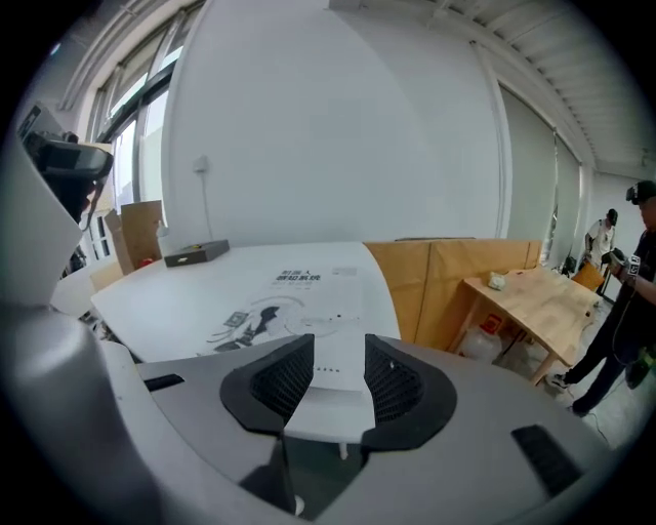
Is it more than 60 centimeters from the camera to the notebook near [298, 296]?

no

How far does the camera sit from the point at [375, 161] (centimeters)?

Estimated at 67.6 centimeters.

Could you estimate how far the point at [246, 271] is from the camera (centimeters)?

Its depth is about 39.4 centimeters.

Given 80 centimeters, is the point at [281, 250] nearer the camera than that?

yes

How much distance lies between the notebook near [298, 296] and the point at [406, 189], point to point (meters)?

Roughly 0.781 meters.

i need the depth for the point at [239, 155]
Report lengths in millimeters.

639 millimeters or so.

